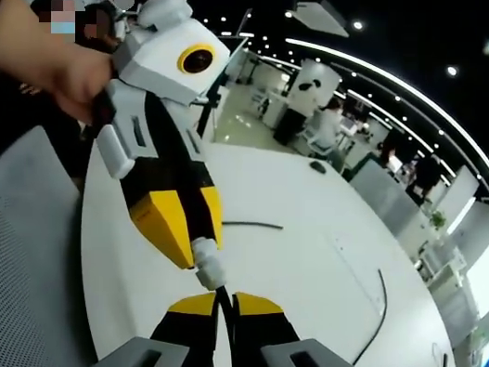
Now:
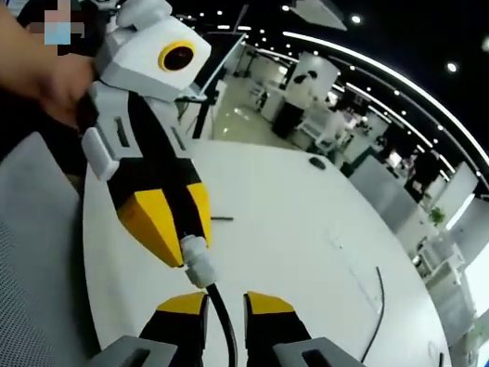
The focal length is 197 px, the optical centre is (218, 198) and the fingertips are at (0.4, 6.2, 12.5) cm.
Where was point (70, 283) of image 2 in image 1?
[66, 283]
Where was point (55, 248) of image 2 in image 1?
[53, 243]
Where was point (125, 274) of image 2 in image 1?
[126, 273]
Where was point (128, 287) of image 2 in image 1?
[129, 287]
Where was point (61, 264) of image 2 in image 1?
[58, 262]
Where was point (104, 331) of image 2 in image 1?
[100, 332]
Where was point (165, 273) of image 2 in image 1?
[172, 274]
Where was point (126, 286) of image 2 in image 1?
[127, 286]
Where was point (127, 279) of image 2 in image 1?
[128, 278]
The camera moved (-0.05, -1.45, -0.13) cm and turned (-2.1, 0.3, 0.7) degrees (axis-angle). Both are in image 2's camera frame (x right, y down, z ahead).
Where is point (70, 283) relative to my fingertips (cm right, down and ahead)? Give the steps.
Match in image 1: (66, 283)
Lens distortion: too large to triangulate
Estimated depth ≈ 21.3 cm
Right of the camera ≈ -22.4 cm
Down from the camera ≈ 12.9 cm
From the fingertips = (right, down, depth) - fingertips = (-22.4, 12.9, 21.3) - (0.4, 6.2, 12.5) = (-22.8, 6.7, 8.8) cm
Would the fingertips close on that exact spot? no
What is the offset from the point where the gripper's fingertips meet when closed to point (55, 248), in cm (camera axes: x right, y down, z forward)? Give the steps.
Match in image 1: (53, 243)
Lens distortion: too large to triangulate
Estimated depth ≈ 21.5 cm
Right of the camera ≈ -24.8 cm
Down from the camera ≈ 7.6 cm
From the fingertips = (right, down, depth) - fingertips = (-24.8, 7.6, 21.5) - (0.4, 6.2, 12.5) = (-25.2, 1.4, 9.0) cm
Would the fingertips close on that exact spot? no
